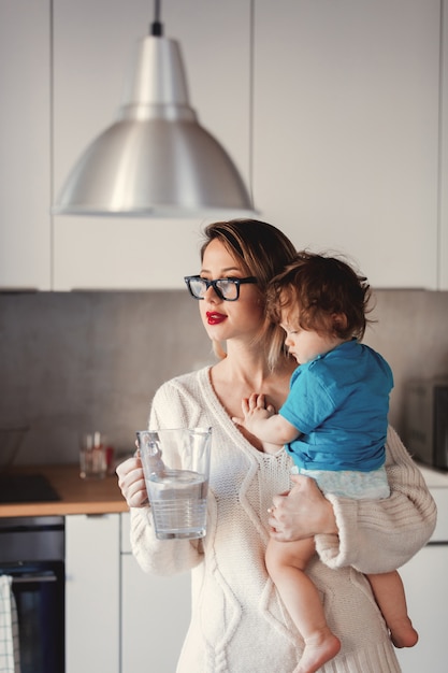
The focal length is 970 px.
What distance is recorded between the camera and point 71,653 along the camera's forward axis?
2631 millimetres

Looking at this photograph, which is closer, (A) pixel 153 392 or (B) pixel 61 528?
(B) pixel 61 528

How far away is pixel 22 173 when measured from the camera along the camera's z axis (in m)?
2.80

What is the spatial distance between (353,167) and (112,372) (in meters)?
1.04

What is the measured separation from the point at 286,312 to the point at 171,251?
1287mm

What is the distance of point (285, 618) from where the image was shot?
162 cm

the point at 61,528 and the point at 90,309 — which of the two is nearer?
the point at 61,528

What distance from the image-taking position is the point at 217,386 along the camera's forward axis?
181 cm

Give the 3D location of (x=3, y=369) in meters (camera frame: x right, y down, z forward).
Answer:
(-0.72, 0.11, 3.18)

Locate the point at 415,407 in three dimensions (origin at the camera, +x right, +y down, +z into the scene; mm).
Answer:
(647, 242, 3271)

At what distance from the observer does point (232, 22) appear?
2895 mm

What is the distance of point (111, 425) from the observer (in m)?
3.25

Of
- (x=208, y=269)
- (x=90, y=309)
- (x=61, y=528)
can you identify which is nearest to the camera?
(x=208, y=269)

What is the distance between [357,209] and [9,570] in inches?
57.8

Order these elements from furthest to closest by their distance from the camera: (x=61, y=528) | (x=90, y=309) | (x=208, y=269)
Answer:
1. (x=90, y=309)
2. (x=61, y=528)
3. (x=208, y=269)

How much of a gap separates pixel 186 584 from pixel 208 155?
1.79m

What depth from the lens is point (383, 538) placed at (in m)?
1.62

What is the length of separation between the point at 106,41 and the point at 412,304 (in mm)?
1370

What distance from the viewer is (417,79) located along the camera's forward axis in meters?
2.99

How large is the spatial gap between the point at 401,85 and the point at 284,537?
1850 millimetres

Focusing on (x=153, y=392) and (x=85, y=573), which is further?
(x=153, y=392)

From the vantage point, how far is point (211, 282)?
170 centimetres

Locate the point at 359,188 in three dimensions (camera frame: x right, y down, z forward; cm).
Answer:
(42, -45, 297)
